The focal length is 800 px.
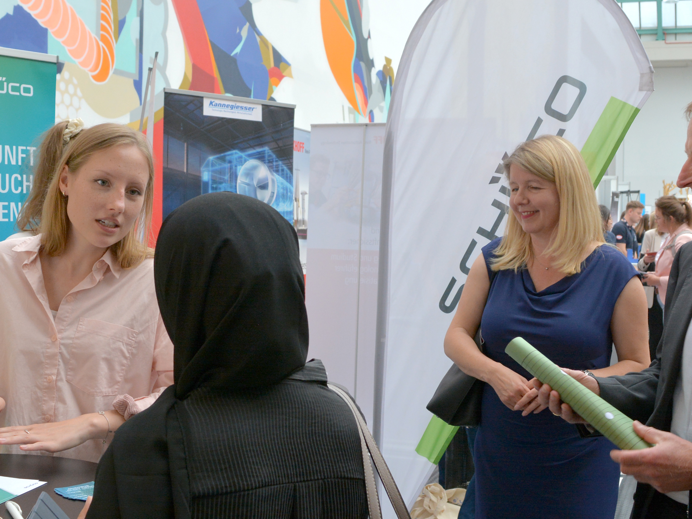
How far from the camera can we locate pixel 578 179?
2213mm

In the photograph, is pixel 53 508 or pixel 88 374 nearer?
pixel 53 508

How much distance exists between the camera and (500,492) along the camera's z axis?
7.09ft

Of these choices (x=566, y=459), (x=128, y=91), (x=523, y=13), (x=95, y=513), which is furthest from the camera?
(x=128, y=91)

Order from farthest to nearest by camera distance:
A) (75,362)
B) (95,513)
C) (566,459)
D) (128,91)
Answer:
(128,91), (566,459), (75,362), (95,513)

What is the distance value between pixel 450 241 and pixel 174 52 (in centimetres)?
215

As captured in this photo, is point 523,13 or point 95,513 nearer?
point 95,513

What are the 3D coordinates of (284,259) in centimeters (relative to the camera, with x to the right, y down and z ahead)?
(-8, 0, 105)

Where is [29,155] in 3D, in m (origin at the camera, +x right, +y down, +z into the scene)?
(-1.09, -0.36, 2.67)

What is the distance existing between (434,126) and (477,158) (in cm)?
21

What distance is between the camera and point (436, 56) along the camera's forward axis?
9.93 feet

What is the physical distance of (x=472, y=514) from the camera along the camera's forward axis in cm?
318

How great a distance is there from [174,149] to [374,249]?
94cm

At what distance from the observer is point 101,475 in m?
0.97

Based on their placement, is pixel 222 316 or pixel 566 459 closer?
pixel 222 316

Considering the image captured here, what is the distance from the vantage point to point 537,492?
210cm

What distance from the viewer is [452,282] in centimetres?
307

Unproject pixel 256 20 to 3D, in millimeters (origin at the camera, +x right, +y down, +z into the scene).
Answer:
(-595, -1589, 5193)

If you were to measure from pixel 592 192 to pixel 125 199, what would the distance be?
51.8 inches

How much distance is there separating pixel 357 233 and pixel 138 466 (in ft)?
8.10

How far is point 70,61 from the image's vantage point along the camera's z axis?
141 inches

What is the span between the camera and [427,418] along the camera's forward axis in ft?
10.5

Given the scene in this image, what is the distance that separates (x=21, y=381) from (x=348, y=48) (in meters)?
5.37
